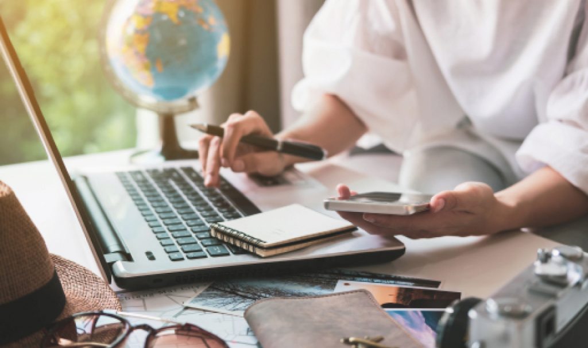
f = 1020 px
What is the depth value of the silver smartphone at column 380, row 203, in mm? 776
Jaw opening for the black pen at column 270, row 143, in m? 0.011
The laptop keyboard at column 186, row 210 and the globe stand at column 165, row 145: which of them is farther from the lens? globe stand
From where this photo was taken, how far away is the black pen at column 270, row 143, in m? 1.024
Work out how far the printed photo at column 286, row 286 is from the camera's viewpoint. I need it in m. 0.756
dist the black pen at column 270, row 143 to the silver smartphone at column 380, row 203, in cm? 26.9
